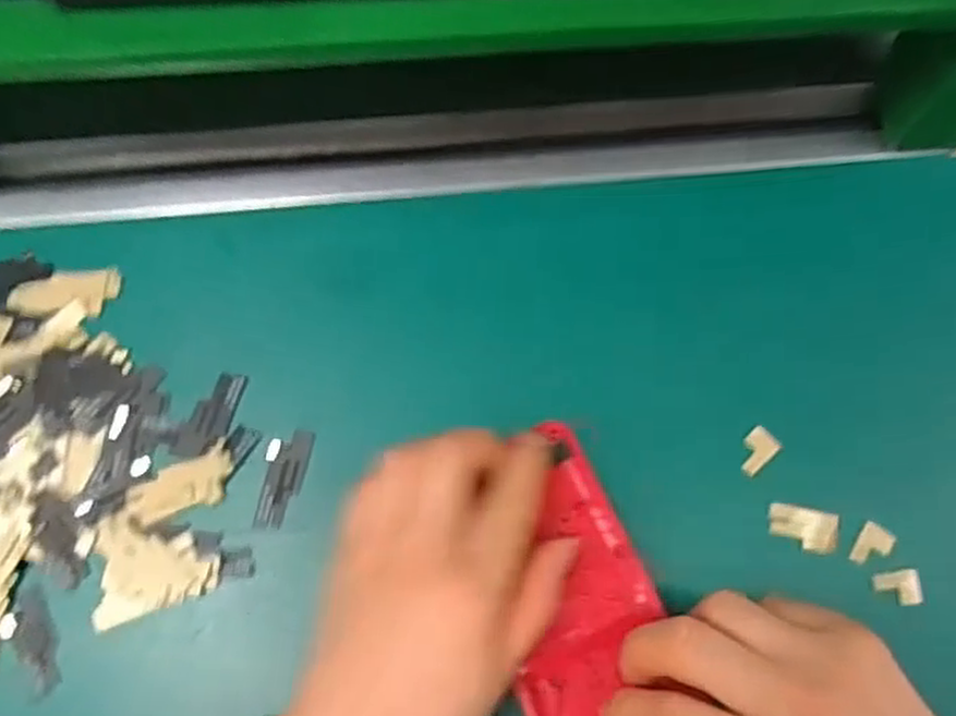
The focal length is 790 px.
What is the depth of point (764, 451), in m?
0.333
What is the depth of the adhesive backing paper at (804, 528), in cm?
32.8
